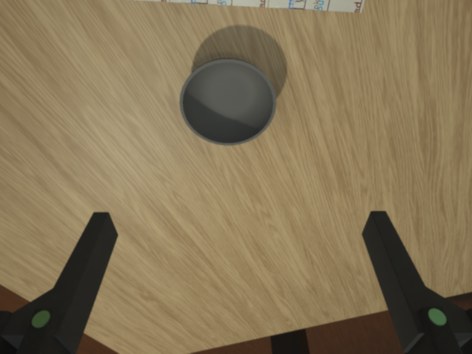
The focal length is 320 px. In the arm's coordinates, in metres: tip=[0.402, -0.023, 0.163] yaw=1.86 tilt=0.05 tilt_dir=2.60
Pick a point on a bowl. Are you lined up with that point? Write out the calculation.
Bowl: at (227, 101)
Where the gripper would land: (232, 42)
Error right in the picture ≈ -0.006 m
Error up in the picture ≈ -0.059 m
Picture right, in the arm's axes = (cos(yaw), sin(yaw)) = (cos(1.86), sin(1.86)) = (-0.285, 0.958)
Picture up, in the arm's axes = (-sin(yaw), cos(yaw)) = (-0.958, -0.285)
Move = error right · picture right + error up · picture up = -0.006 · (-0.285, 0.958) + (-0.059) · (-0.958, -0.285) = (0.058, 0.011) m
Goal = tip + move = (0.402, -0.023) + (0.058, 0.011) = (0.460, -0.012) m
Distance to move = √(0.058² + 0.011²) = 0.059 m
Lined up (within 0.02 m)? 0.059 ≥ 0.02, so no
